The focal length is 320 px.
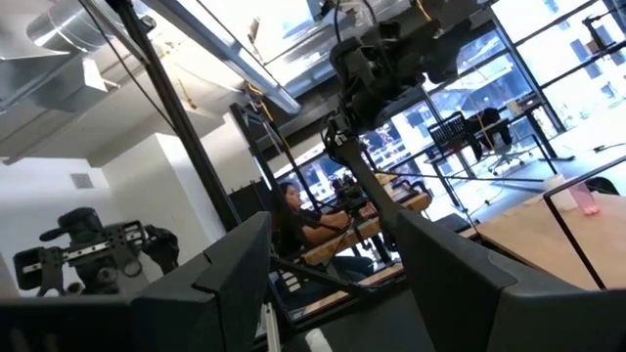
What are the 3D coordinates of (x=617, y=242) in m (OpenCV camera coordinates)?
(0.390, 0.088, 0.400)

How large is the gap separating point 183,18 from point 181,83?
57.48 inches

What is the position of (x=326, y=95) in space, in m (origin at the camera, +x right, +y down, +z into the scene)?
(0.194, -1.042, 4.267)

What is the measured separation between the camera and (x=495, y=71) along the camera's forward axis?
12.087ft

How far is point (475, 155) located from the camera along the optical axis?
342.5 cm

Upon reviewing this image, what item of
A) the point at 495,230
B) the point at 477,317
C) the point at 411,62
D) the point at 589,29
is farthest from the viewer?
the point at 589,29

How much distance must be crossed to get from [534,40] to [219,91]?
369.1 cm

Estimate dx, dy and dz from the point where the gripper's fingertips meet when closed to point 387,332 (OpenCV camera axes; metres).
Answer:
(0.130, 0.277, 0.471)

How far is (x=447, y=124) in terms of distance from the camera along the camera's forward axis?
3.462 m

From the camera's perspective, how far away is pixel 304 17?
2994mm

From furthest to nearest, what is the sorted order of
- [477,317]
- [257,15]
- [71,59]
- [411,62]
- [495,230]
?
1. [257,15]
2. [71,59]
3. [495,230]
4. [411,62]
5. [477,317]

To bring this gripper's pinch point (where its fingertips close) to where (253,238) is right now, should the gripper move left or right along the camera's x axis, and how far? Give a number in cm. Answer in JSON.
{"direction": "left", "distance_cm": 2.6}

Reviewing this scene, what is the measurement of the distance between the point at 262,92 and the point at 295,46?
0.649m

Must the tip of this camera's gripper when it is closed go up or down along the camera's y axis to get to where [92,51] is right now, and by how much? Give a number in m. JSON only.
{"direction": "up", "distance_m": 0.848}

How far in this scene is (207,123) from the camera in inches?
156.67

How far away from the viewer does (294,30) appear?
3104mm

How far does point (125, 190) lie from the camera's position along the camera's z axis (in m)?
3.828

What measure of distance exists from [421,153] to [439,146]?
23.6 centimetres

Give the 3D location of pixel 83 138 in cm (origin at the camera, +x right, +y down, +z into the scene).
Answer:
(-245.0, -37.0, 337.1)

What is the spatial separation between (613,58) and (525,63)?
2.666 feet

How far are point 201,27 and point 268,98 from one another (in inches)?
67.85

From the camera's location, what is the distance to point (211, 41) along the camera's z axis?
226.0 centimetres

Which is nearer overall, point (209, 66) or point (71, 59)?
point (71, 59)

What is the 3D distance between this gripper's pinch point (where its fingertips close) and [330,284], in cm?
70.9

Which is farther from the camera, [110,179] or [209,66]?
[110,179]

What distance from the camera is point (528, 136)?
135.81 inches

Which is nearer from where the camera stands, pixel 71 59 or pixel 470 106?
pixel 71 59
